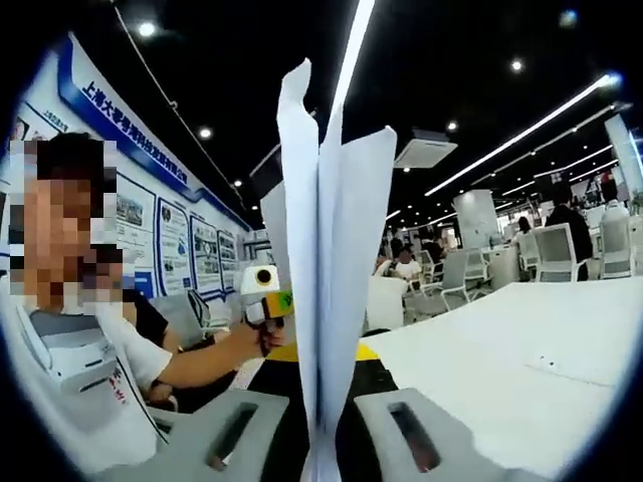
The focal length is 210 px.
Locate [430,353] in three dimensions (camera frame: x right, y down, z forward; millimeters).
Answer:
(260, 264, 409)

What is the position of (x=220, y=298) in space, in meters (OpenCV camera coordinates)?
(-1.642, 0.888, 3.058)

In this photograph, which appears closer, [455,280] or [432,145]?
[455,280]

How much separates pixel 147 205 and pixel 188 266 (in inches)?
39.37

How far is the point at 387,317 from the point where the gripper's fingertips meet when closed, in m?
2.169

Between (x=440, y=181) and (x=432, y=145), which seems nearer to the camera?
(x=432, y=145)

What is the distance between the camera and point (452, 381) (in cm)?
27.3

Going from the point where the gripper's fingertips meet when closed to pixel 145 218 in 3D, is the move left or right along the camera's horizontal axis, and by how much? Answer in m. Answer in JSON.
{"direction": "left", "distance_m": 1.648}

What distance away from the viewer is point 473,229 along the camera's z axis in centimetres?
459.2

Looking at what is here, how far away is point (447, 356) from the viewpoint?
1.205 ft

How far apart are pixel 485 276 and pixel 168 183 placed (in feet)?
14.614

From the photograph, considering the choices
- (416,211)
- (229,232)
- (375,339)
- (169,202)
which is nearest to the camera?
(375,339)

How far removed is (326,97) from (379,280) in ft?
7.337

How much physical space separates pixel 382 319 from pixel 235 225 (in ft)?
12.947

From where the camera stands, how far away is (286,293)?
0.689 ft

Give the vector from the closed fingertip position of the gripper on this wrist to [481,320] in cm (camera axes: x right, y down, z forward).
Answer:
(48.4, 18.4, 35.8)

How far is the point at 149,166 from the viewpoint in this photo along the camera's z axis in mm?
1474

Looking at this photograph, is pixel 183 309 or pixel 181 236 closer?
pixel 183 309

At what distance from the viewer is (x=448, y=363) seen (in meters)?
0.341

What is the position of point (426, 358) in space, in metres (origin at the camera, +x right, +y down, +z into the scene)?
(0.241, 0.266, 0.392)

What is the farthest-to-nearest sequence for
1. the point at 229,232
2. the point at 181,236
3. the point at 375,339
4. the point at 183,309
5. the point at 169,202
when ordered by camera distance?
the point at 229,232 → the point at 181,236 → the point at 169,202 → the point at 183,309 → the point at 375,339

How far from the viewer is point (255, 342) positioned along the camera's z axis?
0.323 m

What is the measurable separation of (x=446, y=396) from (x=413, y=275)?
9.915ft

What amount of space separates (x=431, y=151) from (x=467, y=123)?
91.1 centimetres

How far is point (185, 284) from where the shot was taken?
2.081m

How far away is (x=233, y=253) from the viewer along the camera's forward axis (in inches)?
167.58

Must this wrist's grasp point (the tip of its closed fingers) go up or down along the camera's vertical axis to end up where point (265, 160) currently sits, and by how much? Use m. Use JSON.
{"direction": "up", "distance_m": 0.487}
